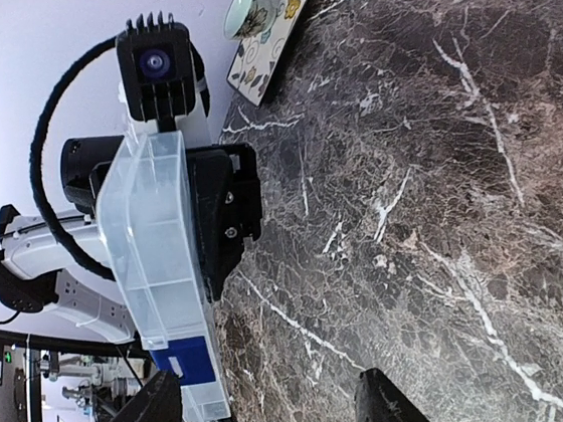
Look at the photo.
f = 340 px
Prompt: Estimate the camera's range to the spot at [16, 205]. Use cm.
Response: 59.4 cm, roughly.

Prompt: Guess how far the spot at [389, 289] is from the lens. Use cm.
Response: It's roughly 27.5 cm from the lens.

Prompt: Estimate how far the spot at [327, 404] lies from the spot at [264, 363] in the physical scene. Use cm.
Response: 12.5 cm

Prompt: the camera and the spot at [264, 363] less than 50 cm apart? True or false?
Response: true

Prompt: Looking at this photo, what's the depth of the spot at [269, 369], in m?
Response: That's 0.398 m.

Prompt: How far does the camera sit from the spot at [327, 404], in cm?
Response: Maybe 30.5 cm.

